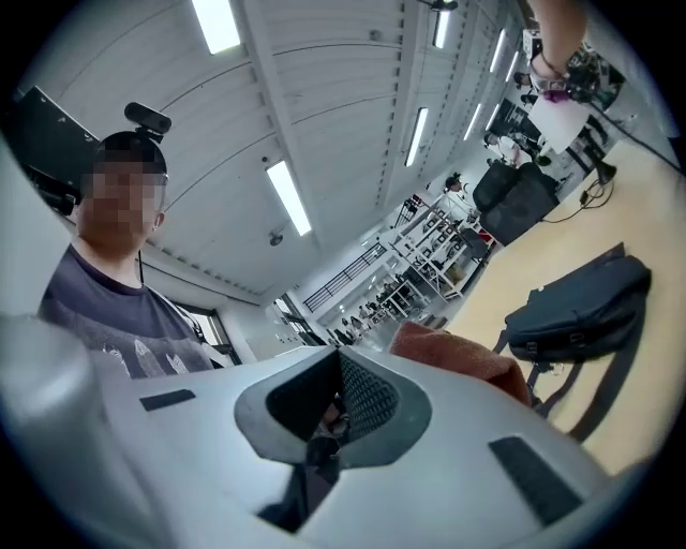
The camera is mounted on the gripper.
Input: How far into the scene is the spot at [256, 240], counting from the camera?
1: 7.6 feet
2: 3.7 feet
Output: 1
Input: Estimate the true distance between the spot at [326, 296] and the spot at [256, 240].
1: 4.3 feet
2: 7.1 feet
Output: 2
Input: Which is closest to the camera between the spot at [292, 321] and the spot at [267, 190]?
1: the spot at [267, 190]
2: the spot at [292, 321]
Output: 1
